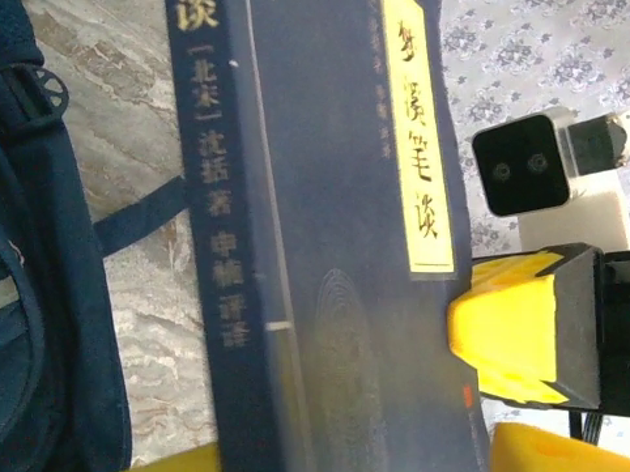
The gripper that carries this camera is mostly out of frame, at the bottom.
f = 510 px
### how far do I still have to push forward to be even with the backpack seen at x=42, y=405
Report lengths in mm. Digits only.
92

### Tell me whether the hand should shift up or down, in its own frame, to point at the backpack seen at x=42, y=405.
down

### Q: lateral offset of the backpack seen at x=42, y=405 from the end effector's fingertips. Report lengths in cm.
14.1 left

